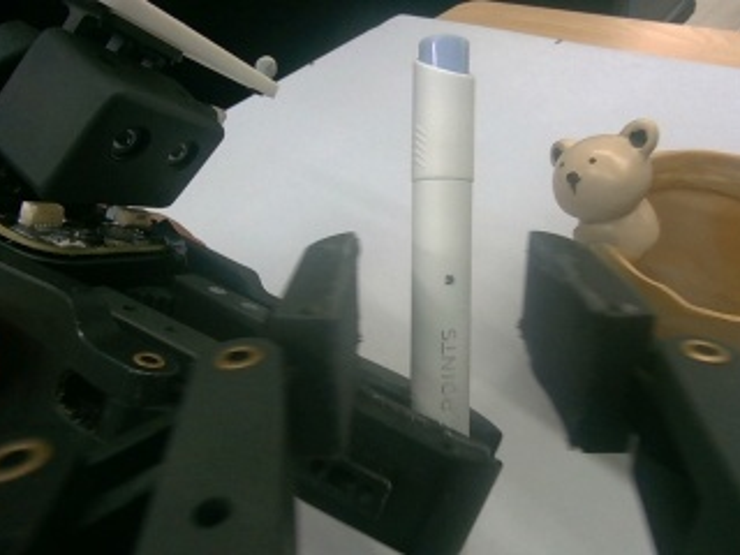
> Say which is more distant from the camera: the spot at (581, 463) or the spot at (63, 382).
the spot at (581, 463)
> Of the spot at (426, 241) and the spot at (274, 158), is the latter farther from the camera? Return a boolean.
true
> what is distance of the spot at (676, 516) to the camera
61 millimetres
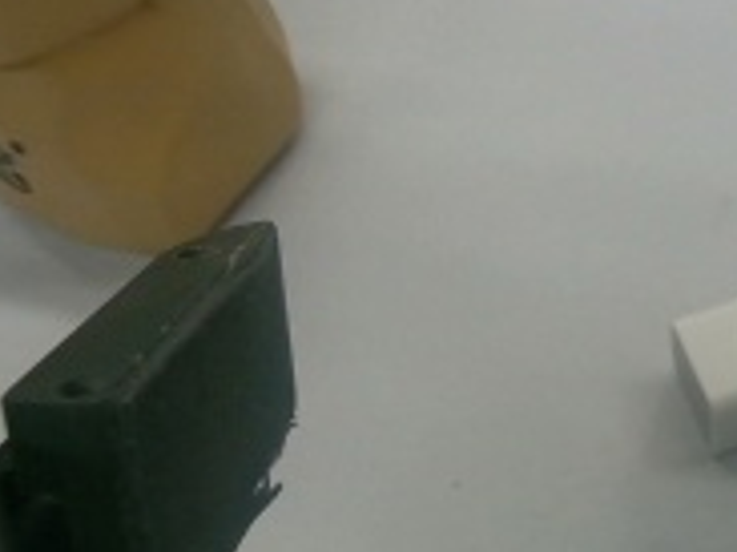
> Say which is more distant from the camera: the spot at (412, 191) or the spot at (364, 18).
the spot at (364, 18)
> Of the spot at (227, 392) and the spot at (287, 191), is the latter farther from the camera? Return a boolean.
true
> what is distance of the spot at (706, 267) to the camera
170 millimetres
